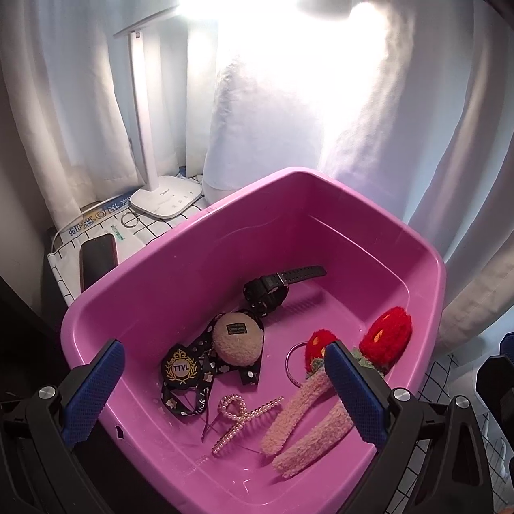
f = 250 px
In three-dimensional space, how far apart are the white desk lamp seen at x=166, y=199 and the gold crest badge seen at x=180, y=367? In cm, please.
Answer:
36.6 centimeters
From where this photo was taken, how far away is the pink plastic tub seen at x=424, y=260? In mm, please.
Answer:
237 millimeters
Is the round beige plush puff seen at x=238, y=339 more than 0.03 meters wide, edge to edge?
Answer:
Yes
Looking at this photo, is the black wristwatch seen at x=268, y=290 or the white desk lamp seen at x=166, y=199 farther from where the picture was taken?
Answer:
The white desk lamp
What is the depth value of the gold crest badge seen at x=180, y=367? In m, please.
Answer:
0.316 meters
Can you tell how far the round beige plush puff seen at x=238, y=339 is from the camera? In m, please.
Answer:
0.303 meters
